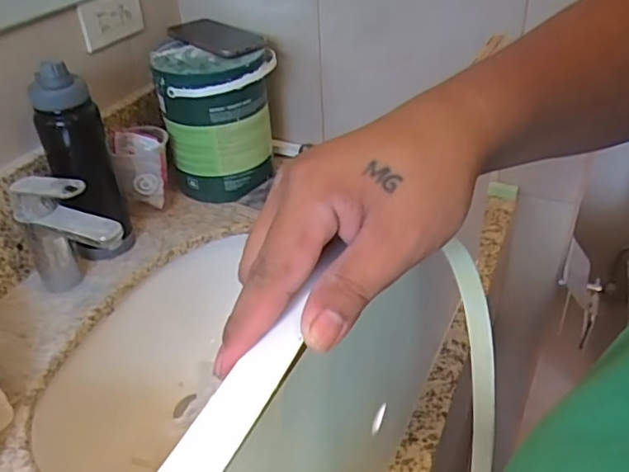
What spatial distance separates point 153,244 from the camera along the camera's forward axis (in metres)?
0.85

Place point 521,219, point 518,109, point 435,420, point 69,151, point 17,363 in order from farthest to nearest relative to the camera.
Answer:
point 521,219 → point 69,151 → point 17,363 → point 435,420 → point 518,109

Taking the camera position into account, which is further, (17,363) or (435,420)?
(17,363)

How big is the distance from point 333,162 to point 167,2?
0.84 m

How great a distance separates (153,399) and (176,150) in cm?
37.6

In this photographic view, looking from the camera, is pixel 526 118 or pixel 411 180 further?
pixel 526 118

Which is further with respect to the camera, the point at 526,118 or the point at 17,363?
the point at 17,363

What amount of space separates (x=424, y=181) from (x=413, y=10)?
2.252 ft

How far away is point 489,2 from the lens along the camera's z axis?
78.0 cm

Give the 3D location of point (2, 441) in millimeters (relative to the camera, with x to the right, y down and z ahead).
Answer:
(-316, 208, 584)

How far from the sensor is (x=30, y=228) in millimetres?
706

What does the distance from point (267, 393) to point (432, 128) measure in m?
0.13

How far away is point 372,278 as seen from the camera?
0.24 m

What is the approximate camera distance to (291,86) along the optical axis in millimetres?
999

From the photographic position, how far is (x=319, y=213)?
0.767 feet

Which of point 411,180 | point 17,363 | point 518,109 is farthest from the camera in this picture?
point 17,363

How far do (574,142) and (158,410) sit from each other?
0.70m

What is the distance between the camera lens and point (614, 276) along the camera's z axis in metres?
1.78

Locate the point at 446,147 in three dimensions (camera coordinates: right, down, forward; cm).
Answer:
(5.5, -3.7, 24.0)

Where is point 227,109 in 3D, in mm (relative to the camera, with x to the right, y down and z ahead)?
(-126, -184, 835)

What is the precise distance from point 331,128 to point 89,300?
572 millimetres

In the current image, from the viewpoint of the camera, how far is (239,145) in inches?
34.02

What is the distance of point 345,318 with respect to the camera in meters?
0.24
